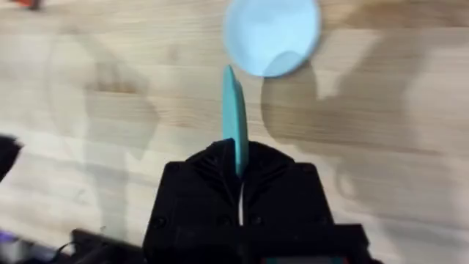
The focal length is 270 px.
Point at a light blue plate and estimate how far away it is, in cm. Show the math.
Pixel: (272, 26)
Edges: (223, 38), (318, 38)
Apparent size = 318 − 223 = 95 px
Actual size ≈ 11.6 cm
Depth = focal length × actual size ÷ apparent size = 270 × 11.6 ÷ 95 = 33.0 cm
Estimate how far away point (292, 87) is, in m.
0.34
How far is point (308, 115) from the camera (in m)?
0.34
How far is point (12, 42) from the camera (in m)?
0.50
